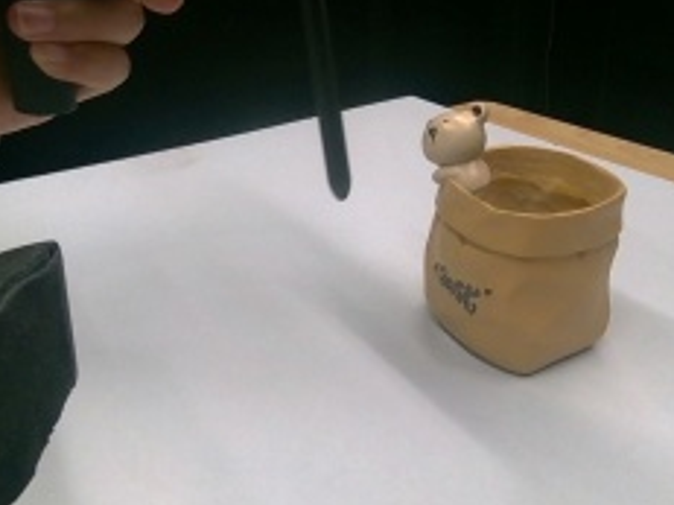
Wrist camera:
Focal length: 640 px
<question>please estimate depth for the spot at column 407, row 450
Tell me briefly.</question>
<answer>Measured from the camera, the spot at column 407, row 450 is 24.2cm away.</answer>
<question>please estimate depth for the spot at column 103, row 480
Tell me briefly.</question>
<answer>Measured from the camera, the spot at column 103, row 480 is 23.4cm away.</answer>
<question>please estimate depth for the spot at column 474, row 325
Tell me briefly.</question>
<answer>Measured from the camera, the spot at column 474, row 325 is 27.5cm away.</answer>
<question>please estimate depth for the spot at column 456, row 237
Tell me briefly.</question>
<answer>Measured from the camera, the spot at column 456, row 237 is 26.8cm away.</answer>
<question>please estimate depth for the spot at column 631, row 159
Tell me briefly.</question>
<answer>Measured from the camera, the spot at column 631, row 159 is 51.9cm away.</answer>
